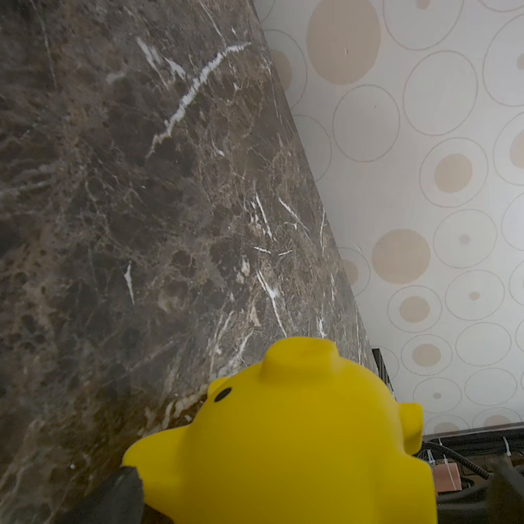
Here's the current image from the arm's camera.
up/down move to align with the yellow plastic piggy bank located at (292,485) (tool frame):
down by 0.3 inches
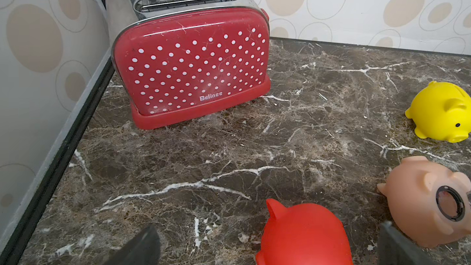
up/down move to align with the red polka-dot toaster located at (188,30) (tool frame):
up by 1.9 inches
